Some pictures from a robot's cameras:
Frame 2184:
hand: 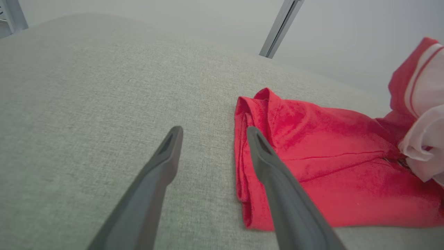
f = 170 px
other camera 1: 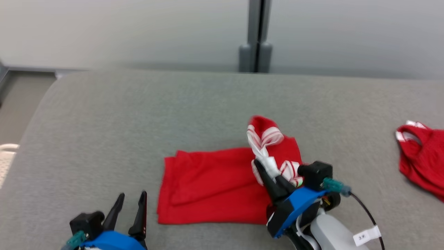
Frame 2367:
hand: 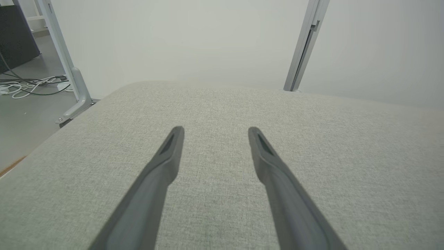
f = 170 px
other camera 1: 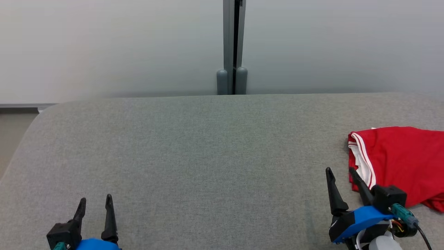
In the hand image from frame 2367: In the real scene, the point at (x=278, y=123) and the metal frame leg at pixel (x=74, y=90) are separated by 44.3 in, point to point.
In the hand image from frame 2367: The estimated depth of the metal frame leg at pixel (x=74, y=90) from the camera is 36.5 in.
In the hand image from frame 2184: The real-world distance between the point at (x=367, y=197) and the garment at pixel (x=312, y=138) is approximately 3.0 in.
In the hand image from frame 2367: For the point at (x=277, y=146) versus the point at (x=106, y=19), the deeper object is the point at (x=106, y=19).
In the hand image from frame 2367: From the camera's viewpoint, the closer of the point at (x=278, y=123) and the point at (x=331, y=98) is the point at (x=278, y=123).
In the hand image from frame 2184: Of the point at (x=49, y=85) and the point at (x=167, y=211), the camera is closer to the point at (x=167, y=211).
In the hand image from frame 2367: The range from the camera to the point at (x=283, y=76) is 27.6 in.
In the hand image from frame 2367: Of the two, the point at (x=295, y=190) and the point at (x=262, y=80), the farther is the point at (x=262, y=80).
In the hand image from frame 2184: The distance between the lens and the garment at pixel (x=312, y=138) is 7.8 in.
